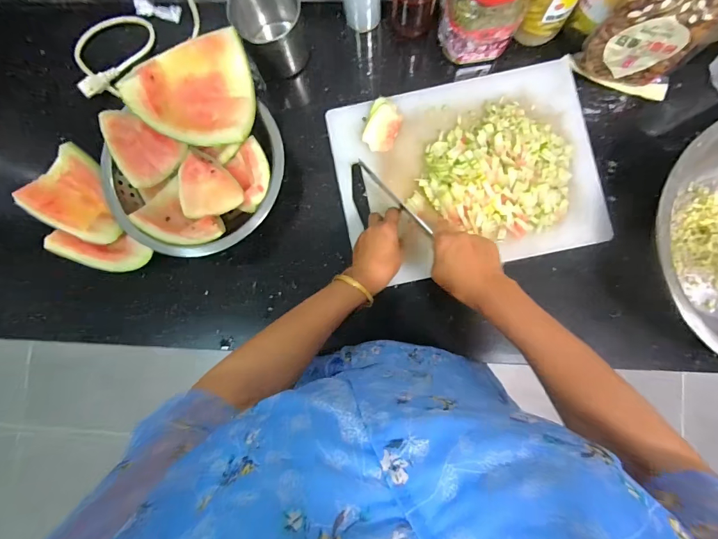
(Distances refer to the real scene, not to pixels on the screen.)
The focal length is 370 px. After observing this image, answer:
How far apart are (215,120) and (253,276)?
0.778ft

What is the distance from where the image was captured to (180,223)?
1.837ft

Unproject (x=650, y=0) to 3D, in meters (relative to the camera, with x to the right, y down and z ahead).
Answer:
(0.366, -0.337, 0.471)

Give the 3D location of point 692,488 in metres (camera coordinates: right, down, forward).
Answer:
(0.227, 0.149, 0.250)

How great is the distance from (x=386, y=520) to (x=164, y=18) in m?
0.794

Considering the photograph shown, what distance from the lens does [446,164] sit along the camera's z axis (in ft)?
1.817

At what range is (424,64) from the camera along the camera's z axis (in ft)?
2.281

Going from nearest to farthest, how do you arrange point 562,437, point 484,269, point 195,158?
point 562,437 → point 484,269 → point 195,158

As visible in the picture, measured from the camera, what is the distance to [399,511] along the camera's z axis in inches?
6.58

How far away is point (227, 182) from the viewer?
0.579m

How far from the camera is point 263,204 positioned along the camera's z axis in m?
0.543

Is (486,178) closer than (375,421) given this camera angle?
No

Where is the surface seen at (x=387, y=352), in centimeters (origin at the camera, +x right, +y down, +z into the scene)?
(3.3, 9.6, 42.9)

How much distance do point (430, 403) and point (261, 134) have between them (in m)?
0.478

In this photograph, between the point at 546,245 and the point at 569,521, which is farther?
the point at 546,245

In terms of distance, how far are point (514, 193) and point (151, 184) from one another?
0.545 metres

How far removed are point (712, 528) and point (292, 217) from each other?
56.0cm

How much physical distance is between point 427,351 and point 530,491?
0.911ft

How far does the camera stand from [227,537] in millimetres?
153

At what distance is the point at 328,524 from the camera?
15.9 centimetres

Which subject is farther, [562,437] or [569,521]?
[562,437]

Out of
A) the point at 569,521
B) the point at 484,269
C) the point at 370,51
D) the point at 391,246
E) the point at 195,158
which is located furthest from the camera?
the point at 370,51

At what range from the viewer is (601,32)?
53.0 centimetres
